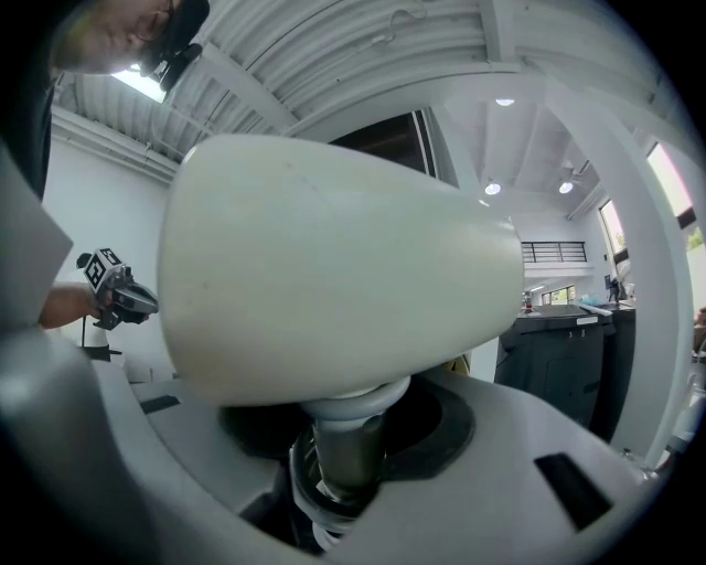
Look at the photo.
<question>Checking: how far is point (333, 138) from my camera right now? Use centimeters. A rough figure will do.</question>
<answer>111 cm.</answer>
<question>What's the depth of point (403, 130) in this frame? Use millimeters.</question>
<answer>1076 mm.</answer>
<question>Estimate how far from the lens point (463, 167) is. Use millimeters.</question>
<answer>600 mm.</answer>
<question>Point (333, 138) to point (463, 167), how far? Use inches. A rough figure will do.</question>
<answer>41 in.</answer>
